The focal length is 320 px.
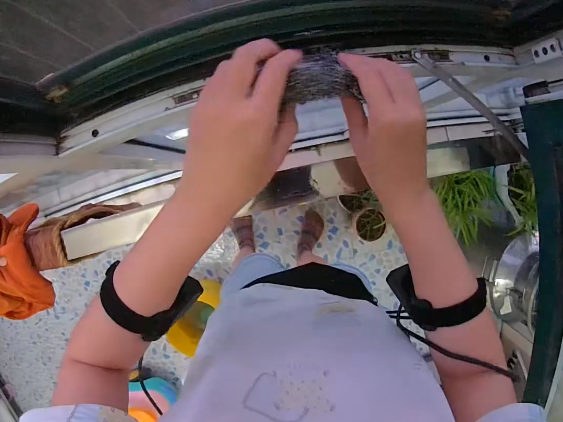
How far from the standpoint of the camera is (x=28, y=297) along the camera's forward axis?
0.329 m

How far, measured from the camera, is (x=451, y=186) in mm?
1122

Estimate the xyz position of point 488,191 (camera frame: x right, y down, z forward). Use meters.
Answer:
(0.878, -0.108, 1.156)

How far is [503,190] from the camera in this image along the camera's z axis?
1067mm

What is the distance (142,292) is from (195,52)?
0.748ft

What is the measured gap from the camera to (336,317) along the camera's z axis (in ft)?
1.272

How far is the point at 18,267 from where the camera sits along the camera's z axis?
1.036 feet

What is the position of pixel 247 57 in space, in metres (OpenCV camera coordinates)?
(-0.021, -0.107, 0.204)

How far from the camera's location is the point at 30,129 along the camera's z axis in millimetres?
256

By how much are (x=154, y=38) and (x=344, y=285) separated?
0.406 m

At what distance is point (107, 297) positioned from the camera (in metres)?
0.243

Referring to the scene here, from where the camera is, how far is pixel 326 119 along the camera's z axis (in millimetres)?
399

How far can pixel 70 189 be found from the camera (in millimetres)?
1256

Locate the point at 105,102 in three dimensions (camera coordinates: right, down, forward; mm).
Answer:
(-180, -120, 287)
